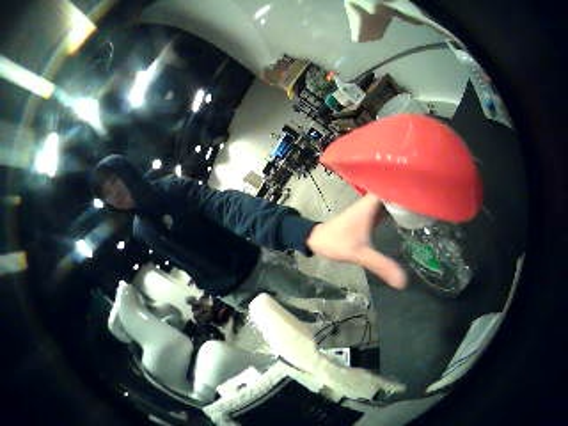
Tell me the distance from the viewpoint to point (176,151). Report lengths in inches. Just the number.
138.9
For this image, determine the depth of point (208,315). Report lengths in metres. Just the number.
2.367
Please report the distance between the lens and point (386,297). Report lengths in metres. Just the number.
0.189
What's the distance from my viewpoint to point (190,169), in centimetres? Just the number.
482.8
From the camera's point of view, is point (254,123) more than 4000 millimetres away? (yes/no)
yes
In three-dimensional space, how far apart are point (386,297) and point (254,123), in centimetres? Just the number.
629.5
